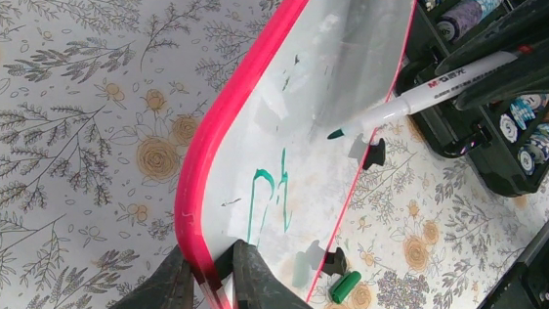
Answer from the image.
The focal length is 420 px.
For alignment with the board at column 269, row 176, the direction of travel is right.
The forward offset of the marker from the gripper's fingertips along the approach axis is 0.066 meters.
Projected onto the approach axis, the distance from the fingertips to the board at column 269, row 176 comes to 0.026 meters.
The horizontal offset in the image from the tool tip to the marker is 0.091 meters to the right.
